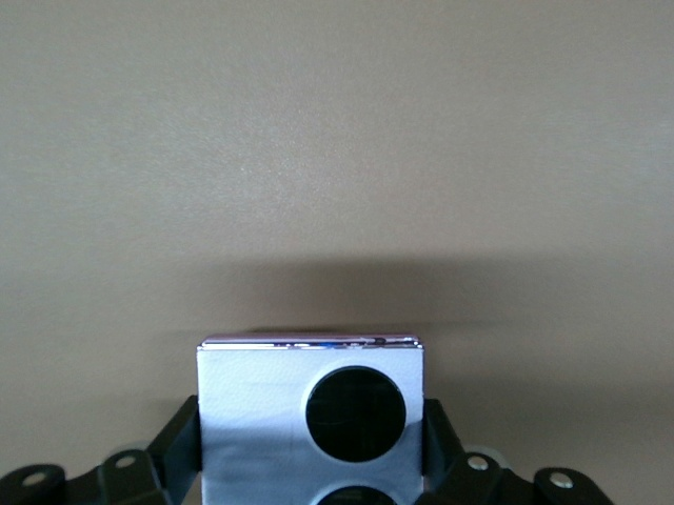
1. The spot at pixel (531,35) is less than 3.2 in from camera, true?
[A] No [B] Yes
A
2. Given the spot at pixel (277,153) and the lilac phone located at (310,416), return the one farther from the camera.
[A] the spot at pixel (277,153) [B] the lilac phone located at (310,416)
A
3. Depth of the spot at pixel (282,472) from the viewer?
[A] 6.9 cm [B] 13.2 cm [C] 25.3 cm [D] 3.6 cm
B
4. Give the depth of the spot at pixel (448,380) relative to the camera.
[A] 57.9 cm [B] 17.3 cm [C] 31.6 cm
B
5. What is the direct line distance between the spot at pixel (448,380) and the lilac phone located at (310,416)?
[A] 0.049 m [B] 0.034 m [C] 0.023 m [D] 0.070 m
D
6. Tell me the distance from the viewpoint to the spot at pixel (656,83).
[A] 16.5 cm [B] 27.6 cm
A
